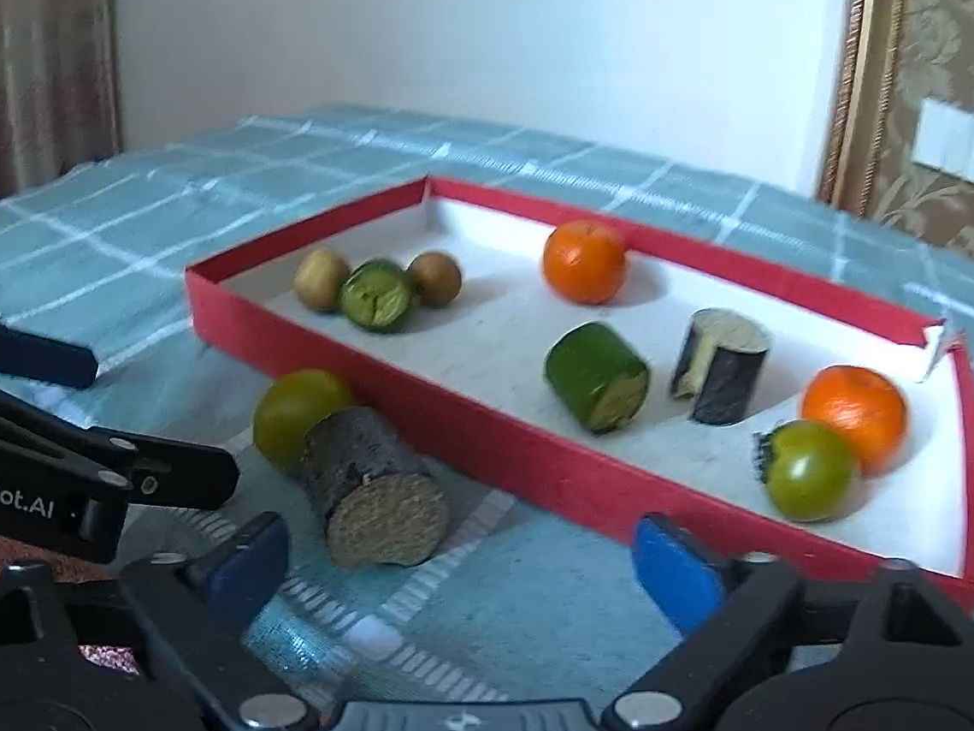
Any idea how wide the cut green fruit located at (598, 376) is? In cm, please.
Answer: 3.8 cm
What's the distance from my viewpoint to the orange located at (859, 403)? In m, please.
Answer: 0.199 m
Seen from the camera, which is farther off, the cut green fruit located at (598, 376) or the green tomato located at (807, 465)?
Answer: The cut green fruit
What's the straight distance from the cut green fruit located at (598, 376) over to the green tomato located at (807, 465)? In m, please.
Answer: 0.076 m
